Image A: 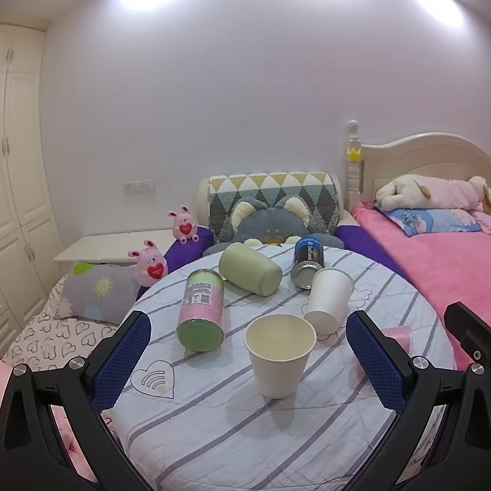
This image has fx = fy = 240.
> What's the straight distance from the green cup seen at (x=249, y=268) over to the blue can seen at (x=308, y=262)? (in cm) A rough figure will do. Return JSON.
{"answer_cm": 10}
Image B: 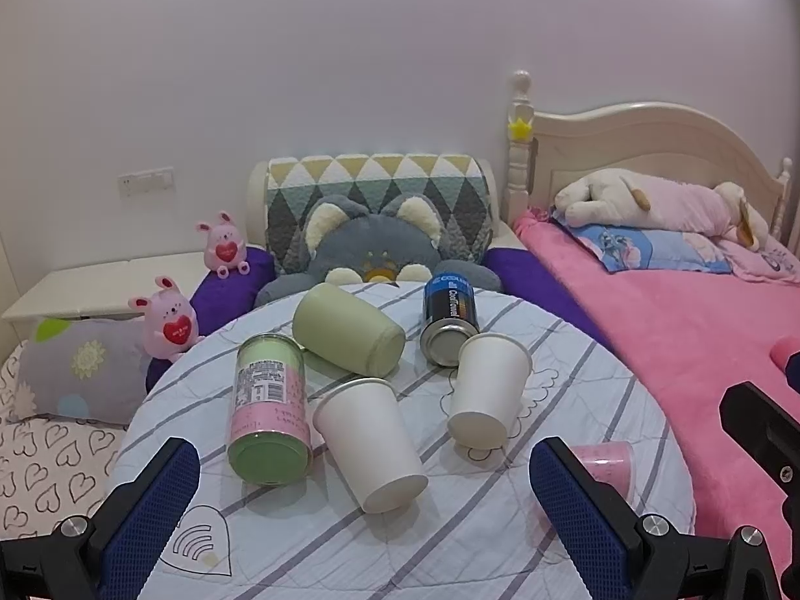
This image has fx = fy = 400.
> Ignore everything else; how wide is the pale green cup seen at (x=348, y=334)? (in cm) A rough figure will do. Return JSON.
{"answer_cm": 7}
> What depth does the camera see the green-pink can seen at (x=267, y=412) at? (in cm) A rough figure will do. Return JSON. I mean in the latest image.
{"answer_cm": 28}
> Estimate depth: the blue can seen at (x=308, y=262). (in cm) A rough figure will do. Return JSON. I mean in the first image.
{"answer_cm": 40}
